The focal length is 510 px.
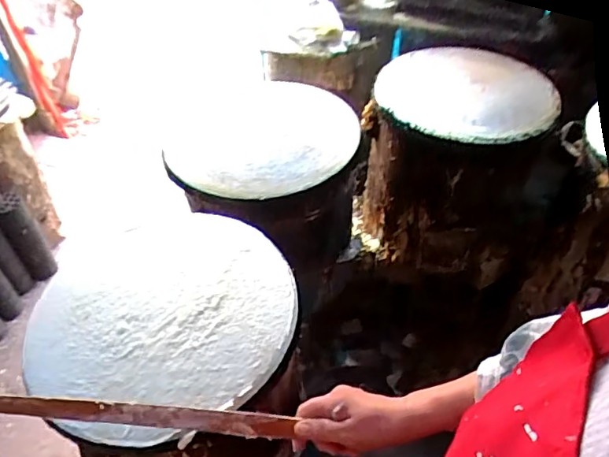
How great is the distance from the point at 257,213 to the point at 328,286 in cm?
33.9

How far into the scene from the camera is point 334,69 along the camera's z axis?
4.862 ft

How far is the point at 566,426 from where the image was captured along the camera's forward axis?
10.02 inches

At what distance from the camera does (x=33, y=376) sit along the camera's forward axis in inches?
26.31

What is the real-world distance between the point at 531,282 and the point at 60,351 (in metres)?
1.142

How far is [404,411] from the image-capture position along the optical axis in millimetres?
515

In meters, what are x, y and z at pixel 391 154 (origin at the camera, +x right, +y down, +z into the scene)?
(0.198, -0.170, 1.158)

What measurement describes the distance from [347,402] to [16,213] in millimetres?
1565

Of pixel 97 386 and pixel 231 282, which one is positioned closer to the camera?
pixel 97 386

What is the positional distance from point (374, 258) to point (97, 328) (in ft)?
2.688

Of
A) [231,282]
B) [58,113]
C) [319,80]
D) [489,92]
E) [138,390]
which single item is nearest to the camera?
[138,390]

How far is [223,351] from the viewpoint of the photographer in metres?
0.680

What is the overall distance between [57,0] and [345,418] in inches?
98.15

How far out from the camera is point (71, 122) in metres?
2.539

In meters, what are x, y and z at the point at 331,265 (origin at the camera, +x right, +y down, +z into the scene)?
(0.062, 0.085, 1.157)

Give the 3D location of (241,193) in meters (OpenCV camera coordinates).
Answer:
(-0.112, -0.063, 0.912)

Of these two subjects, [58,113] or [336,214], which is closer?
[336,214]

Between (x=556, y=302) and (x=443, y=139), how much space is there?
1.744ft

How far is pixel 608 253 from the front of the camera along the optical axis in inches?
43.61

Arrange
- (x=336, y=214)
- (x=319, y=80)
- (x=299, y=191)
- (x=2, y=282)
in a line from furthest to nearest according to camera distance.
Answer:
(x=2, y=282) > (x=319, y=80) > (x=336, y=214) > (x=299, y=191)

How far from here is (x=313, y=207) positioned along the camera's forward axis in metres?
0.985

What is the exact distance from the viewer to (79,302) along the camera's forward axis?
73.3 cm

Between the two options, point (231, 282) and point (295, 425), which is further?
point (231, 282)
